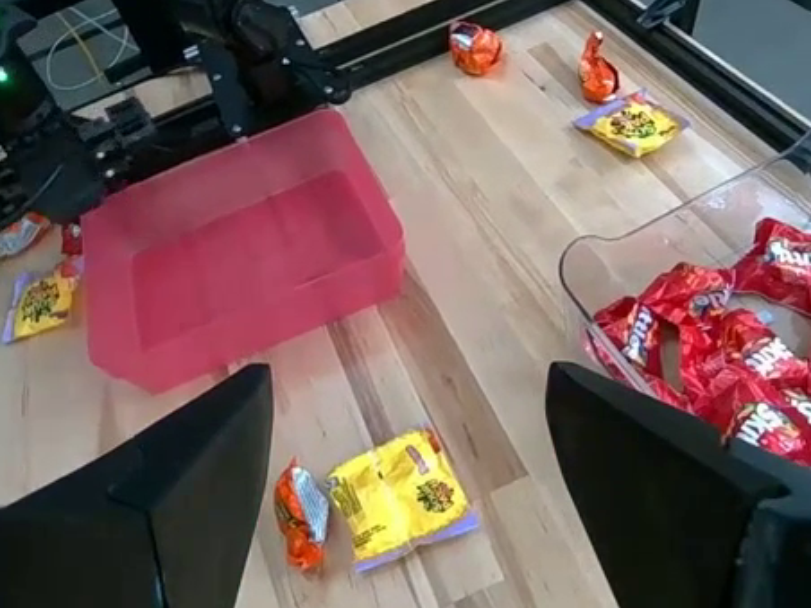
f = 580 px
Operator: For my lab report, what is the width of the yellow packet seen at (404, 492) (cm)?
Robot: Approximately 7.8 centimeters
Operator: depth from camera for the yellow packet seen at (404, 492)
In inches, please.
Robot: Approximately 15.1 inches
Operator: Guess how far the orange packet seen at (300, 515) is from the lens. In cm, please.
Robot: Approximately 37.5 centimeters
